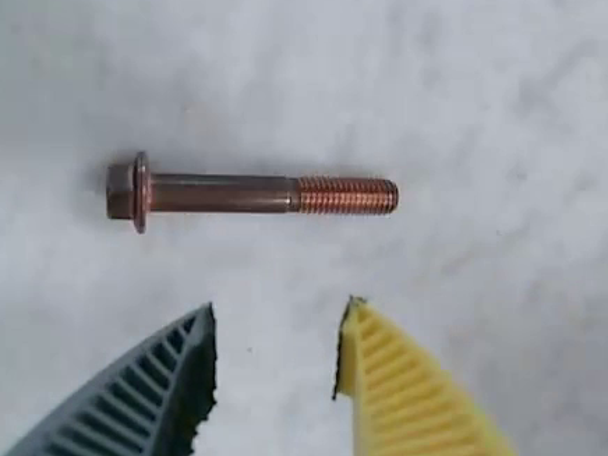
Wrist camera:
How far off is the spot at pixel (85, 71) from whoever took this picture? 16 centimetres
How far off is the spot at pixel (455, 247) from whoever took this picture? 19 centimetres
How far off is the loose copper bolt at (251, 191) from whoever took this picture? 17 centimetres
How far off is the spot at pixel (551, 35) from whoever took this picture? 18 centimetres
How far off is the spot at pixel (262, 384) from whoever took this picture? 19 centimetres
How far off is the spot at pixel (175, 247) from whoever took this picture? 18 centimetres
